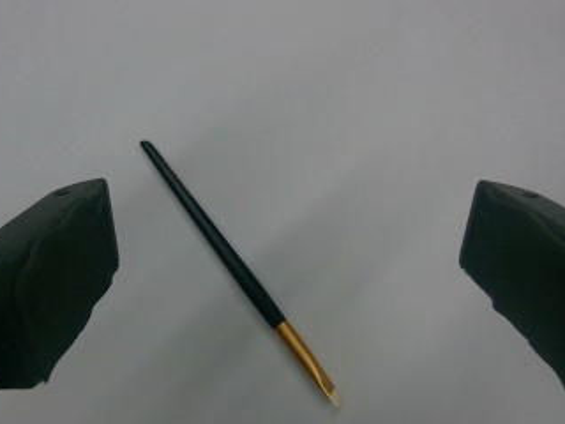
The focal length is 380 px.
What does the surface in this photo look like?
Plain, smooth and light grey
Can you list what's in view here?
A slim brush and two dark gripper fingers
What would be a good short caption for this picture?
Black-handled brush between gripper fingers
Figure out whether the thin paintbrush at pixel [237, 269] or point [436, 36] is nearer the camera. Reply in plain English.
Between point [436, 36] and the thin paintbrush at pixel [237, 269], the one that comes first in depth is the thin paintbrush at pixel [237, 269].
